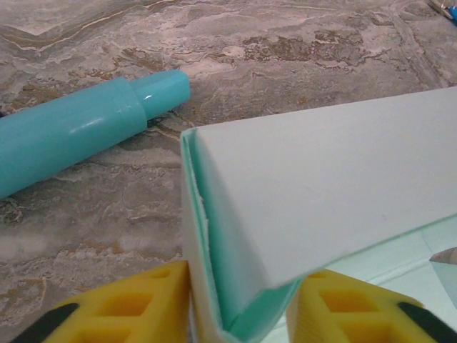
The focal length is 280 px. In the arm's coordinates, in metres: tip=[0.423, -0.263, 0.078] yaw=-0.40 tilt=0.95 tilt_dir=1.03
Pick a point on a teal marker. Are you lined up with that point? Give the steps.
Teal marker: pixel (48, 137)
Where the gripper would land if lowered straight down: (235, 277)
Offset right in the picture ≈ -0.084 m
Offset up in the picture ≈ 0.061 m
Picture right, in the arm's axes = (cos(yaw), sin(yaw)) = (cos(-0.40), sin(-0.40)) = (0.921, -0.389)
Picture up, in the arm's axes = (-sin(yaw), cos(yaw)) = (0.389, 0.921)
Move = offset right · picture right + offset up · picture up = -0.084 · (0.921, -0.389) + 0.061 · (0.389, 0.921) = (-0.054, 0.089) m
New position = tip + move = (0.423, -0.263) + (-0.054, 0.089) = (0.369, -0.174) m
Length of the move = √((-0.054)² + 0.089²) = 0.104 m
Lined up (within 0.02 m)? 0.104 ≥ 0.02, so no
